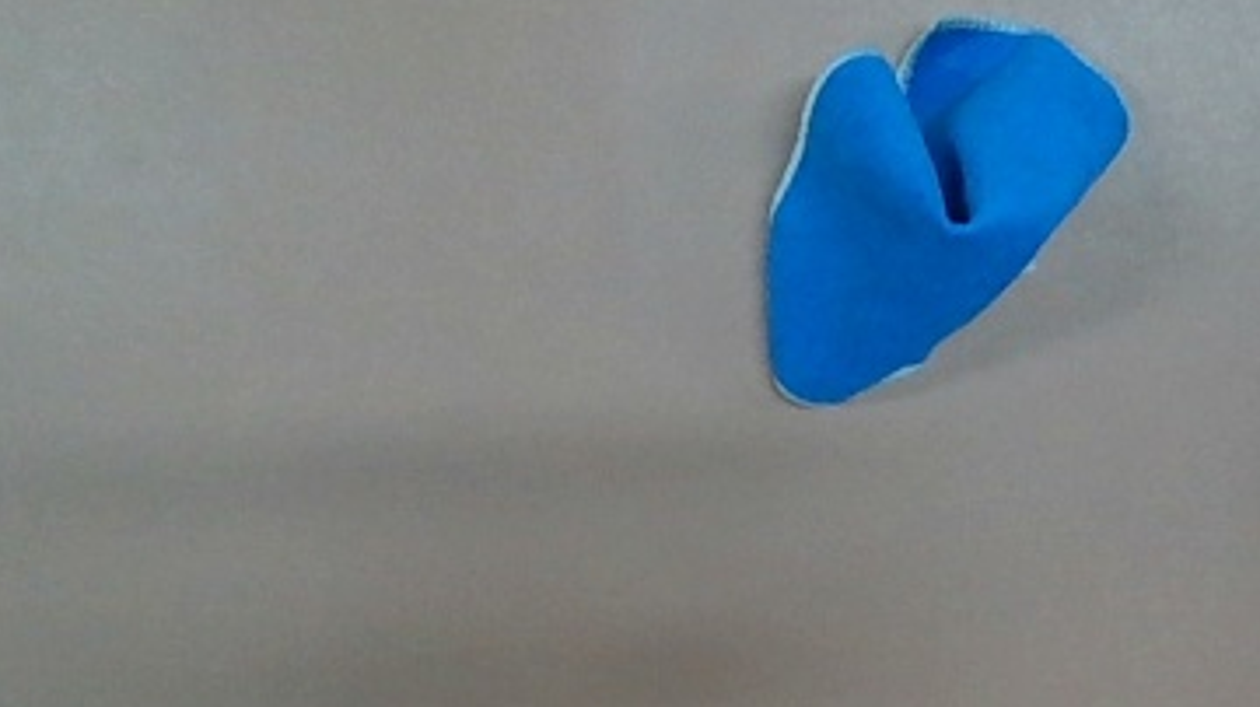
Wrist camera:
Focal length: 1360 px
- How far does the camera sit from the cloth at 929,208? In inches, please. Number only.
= 19.3
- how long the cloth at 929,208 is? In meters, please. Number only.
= 0.178
